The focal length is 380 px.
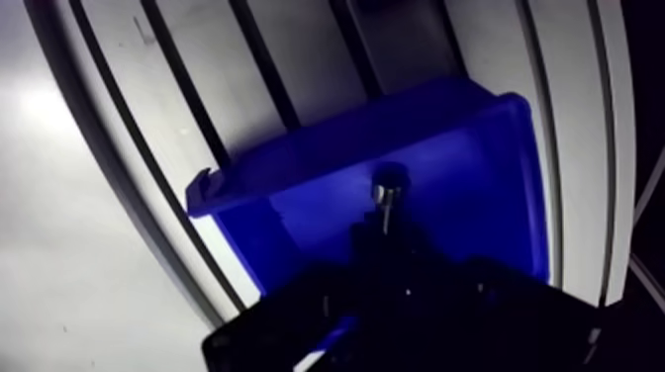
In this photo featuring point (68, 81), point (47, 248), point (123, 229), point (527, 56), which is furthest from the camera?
point (47, 248)

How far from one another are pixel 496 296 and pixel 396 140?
0.226 ft

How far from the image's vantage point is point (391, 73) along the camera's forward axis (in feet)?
0.650

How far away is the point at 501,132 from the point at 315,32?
109mm

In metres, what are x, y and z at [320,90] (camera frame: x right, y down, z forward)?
(0.001, -0.055, 0.206)

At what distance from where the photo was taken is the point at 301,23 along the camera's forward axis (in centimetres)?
19.0

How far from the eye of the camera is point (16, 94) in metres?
0.205

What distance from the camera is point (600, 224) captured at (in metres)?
0.228

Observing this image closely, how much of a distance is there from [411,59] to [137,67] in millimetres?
162

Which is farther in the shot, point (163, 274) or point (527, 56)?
point (163, 274)

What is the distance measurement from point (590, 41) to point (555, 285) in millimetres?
193

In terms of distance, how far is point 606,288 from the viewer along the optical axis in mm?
259

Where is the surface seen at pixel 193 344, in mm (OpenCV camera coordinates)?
(-111, 138, 305)

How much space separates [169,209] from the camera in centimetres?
25.2

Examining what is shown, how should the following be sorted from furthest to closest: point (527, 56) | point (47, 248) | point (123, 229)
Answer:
point (47, 248)
point (123, 229)
point (527, 56)

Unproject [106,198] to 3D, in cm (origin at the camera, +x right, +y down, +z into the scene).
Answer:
(-14.9, 0.6, 23.7)

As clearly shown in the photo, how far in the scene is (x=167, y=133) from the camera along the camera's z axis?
0.225 m

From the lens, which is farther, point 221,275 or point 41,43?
point 221,275

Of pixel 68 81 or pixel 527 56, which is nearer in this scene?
pixel 527 56

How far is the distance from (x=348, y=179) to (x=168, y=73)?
126mm

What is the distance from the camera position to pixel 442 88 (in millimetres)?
178

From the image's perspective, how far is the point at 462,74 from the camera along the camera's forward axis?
0.657 ft

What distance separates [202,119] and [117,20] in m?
0.086
